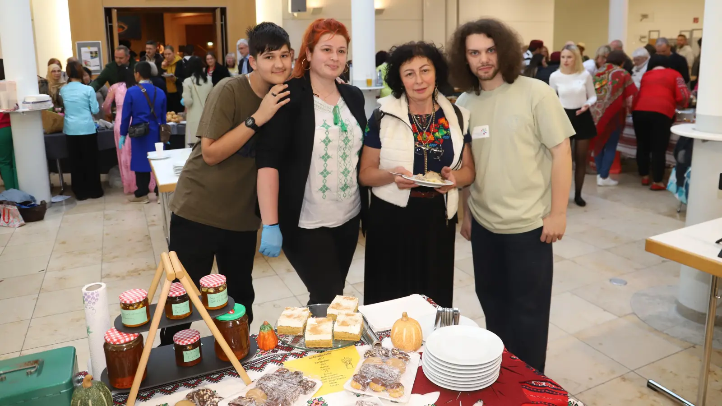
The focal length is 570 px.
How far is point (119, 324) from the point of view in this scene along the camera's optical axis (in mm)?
1312

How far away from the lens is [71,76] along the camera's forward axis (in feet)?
20.6

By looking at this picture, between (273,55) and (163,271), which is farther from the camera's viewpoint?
(273,55)

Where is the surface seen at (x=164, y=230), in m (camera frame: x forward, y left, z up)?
(4.98, 1.72, -0.24)

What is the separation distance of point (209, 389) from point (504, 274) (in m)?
1.44

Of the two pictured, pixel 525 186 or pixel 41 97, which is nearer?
pixel 525 186

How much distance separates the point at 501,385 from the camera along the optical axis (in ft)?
4.54

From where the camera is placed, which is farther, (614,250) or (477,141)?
(614,250)

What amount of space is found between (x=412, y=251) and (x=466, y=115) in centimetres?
60

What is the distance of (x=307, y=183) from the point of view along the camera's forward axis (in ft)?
7.17

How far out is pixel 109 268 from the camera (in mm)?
4453

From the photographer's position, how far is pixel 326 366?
1.46 metres

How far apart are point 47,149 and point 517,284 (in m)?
6.04

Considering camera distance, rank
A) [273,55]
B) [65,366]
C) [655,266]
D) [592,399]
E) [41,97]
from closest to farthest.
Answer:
[65,366] < [273,55] < [592,399] < [655,266] < [41,97]

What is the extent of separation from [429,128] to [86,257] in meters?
3.64

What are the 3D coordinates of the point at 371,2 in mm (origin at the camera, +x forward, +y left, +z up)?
(7219, -135, 2553)

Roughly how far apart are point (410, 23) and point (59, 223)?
30.7 feet

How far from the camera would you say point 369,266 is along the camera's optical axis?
2.46 metres

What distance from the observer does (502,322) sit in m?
2.47

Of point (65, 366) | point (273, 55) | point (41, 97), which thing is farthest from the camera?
point (41, 97)

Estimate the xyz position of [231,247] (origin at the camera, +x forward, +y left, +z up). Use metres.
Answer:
(2.29, 0.52, -0.18)

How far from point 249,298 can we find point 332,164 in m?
0.72

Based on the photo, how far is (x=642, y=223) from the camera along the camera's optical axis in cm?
532
